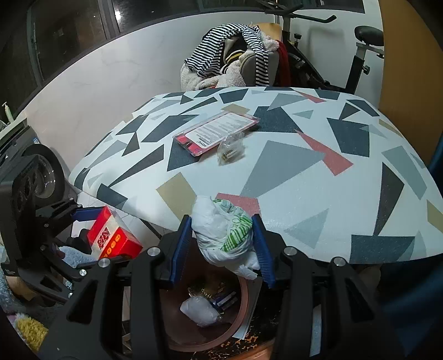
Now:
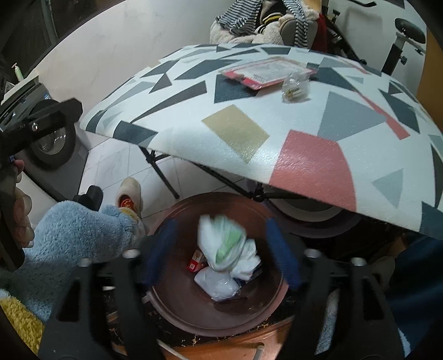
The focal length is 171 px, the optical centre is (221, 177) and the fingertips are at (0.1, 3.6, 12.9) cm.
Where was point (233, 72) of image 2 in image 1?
[185, 136]
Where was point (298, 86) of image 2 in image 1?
[229, 148]
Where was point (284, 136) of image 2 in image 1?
[212, 200]
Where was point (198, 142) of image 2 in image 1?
[153, 209]
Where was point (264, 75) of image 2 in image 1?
[207, 138]
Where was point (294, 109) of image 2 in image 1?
[226, 171]
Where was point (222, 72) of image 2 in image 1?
[177, 135]
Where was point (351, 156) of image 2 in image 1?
[267, 210]
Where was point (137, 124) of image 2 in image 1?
[113, 189]
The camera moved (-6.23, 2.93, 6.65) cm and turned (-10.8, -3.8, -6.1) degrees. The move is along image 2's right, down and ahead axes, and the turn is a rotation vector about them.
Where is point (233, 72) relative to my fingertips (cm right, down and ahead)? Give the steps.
Match in image 1: (185, 136)
Lens distortion: too large to triangulate
Estimated depth ≈ 26.1 cm
Right of the camera ≈ 2.1 cm
Down from the camera ≈ -18.6 cm
Offset = (right, down, depth) - fingertips = (2.1, -18.6, 26.1) - (0.1, 3.6, 12.9) = (2.0, -22.2, 13.2) cm
Would the fingertips close on that exact spot? no
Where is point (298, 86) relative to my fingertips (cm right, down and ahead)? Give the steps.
Match in image 1: (229, 148)
Lens distortion: too large to triangulate
Estimated depth ≈ 19.6 cm
Right of the camera ≈ 10.7 cm
Down from the camera ≈ -12.8 cm
Offset = (right, down, depth) - fingertips = (10.7, -12.8, 19.6) - (0.1, 3.6, 12.9) = (10.6, -16.4, 6.7) cm
Would the fingertips close on that exact spot? no
